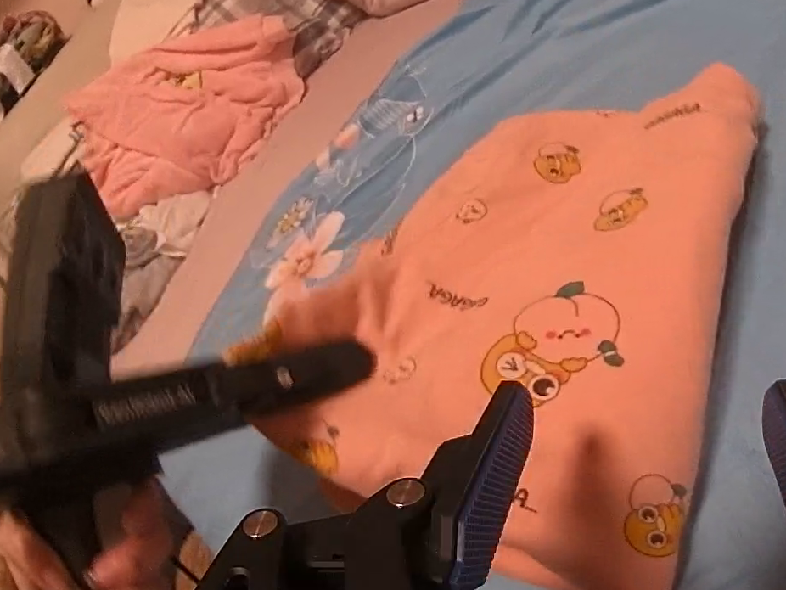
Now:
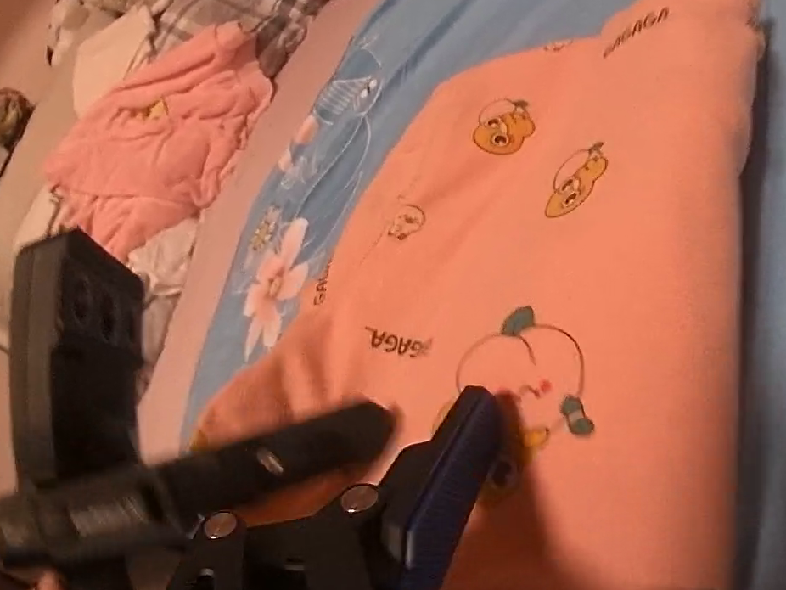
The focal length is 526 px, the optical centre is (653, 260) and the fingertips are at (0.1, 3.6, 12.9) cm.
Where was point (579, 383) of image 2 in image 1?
[614, 333]
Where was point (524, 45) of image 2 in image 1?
[575, 105]
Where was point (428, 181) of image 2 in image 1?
[492, 186]
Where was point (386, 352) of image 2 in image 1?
[440, 303]
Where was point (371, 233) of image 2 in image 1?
[439, 213]
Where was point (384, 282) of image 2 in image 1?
[447, 250]
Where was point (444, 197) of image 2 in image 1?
[505, 200]
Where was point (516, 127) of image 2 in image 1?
[567, 166]
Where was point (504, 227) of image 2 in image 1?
[557, 230]
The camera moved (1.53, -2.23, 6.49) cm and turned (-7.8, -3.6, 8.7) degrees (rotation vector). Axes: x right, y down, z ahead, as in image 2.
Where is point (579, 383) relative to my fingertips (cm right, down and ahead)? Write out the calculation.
Match in image 1: (614, 333)
Lens distortion: small
Without the rotation = (614, 333) rotated by (7.8, 3.6, -8.7) degrees = (653, 264)
Shift in y = 264 - 383 = -119 px
Pixels from centre = 264 - 260 = 4 px
Depth = (focal length * move down - pixels from centre * move ahead) / shift = (526 * (-2.23) - 4 * 6.49) / (-119) = (-1172.98 - 25.96) / (-119) = -1198.94 / (-119) = 10.1 cm
Right of the camera = (x - centre x) * depth / focal length = (579 - 653) * 10.1 / 526 = -1.4 cm
Down from the camera = (y - centre y) * depth / focal length = (383 - 260) * 10.1 / 526 = 2.4 cm
Offset = (right, down, depth) - fingertips = (-1.4, 2.4, 10.1) - (0.1, 3.6, 12.9) = (-1.5, -1.2, -2.8) cm
If I closed now, would that point be between the fingertips? no
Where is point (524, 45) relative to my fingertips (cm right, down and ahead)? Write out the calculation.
Match in image 1: (575, 105)
Lens distortion: too large to triangulate
Estimated depth ~ 27.0 cm
Right of the camera ~ -7.2 cm
Down from the camera ~ -12.0 cm
Offset = (right, down, depth) - fingertips = (-7.2, -12.0, 27.0) - (0.1, 3.6, 12.9) = (-7.3, -15.6, 14.1) cm
If I closed now, would that point be between the fingertips? no
